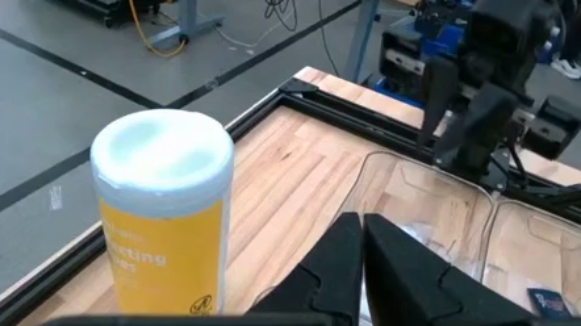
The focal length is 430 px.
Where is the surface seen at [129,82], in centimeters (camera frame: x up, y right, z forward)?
(44.9, -88.6, 242.5)

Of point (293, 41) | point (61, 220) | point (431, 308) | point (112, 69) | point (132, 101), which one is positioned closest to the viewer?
point (431, 308)

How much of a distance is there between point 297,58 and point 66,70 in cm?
142.0

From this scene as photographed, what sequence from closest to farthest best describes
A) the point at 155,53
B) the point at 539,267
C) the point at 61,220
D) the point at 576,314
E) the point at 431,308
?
the point at 431,308, the point at 576,314, the point at 539,267, the point at 61,220, the point at 155,53

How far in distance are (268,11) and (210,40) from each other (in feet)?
2.553

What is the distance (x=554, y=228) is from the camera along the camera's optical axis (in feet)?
2.128

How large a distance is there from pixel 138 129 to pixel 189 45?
271.1cm

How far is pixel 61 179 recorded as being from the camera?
1776 mm

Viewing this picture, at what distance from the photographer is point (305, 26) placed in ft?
11.312

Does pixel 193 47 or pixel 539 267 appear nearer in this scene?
pixel 539 267

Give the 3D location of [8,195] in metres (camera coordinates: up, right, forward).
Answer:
(-0.120, -1.054, 1.672)

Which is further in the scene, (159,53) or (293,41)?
(293,41)

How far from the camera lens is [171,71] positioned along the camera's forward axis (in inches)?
101.57

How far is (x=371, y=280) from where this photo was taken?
0.096m

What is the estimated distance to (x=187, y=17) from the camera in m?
2.897

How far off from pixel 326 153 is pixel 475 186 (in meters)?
0.260

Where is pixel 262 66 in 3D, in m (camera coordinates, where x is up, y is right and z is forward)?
(0.638, -0.181, 2.827)

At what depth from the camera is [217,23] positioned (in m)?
3.211

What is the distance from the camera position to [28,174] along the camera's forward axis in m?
1.771

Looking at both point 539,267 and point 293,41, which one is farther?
point 293,41

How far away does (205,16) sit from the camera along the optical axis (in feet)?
10.829

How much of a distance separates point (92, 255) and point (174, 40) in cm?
263.1

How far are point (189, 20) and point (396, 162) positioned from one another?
8.320 ft
